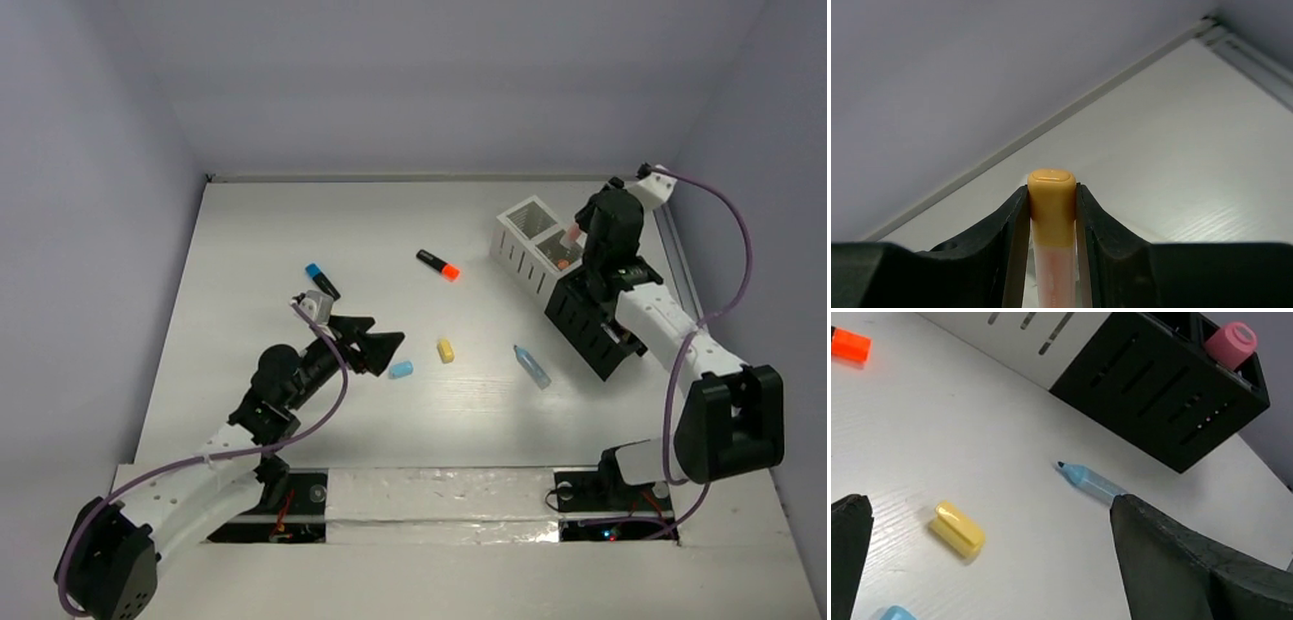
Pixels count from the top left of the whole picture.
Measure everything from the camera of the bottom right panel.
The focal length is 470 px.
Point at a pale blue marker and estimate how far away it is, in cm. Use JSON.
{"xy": [1091, 480], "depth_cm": 45.0}
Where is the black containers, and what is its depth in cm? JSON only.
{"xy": [1160, 385], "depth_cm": 48.5}
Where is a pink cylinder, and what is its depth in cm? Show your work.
Pixel: (1231, 344)
Opposite edges: (1217, 329), (1247, 359)
Apparent size = √((1247 − 1217)² + (359 − 329)²) = 42 px
Physical size ≈ 4.3 cm
Depth = focal length × physical size ÷ apparent size = 470 × 4.3 ÷ 42 = 48.1 cm
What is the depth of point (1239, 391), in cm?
46.5
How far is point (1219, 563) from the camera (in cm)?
8.7
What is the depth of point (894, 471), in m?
0.363
